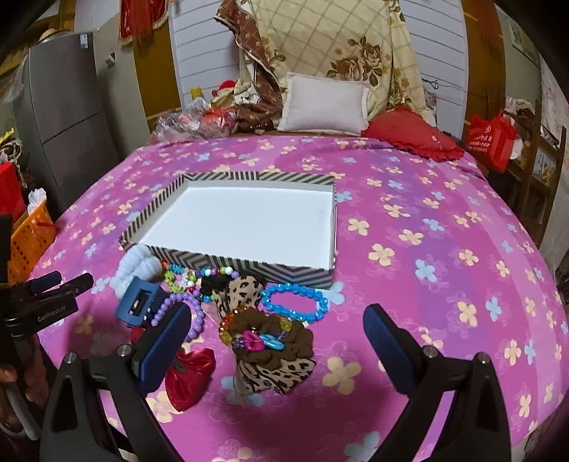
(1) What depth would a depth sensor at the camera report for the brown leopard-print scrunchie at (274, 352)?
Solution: 173mm.
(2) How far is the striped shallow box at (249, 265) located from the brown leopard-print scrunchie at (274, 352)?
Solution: 102mm.
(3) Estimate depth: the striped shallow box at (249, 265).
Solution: 242mm.
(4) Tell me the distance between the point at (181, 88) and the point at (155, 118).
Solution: 310mm.
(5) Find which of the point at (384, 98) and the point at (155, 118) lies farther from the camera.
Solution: The point at (155, 118).
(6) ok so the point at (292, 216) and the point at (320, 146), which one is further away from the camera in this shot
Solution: The point at (320, 146).
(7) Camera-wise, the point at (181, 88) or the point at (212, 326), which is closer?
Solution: The point at (212, 326).
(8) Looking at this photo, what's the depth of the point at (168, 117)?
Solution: 834mm.
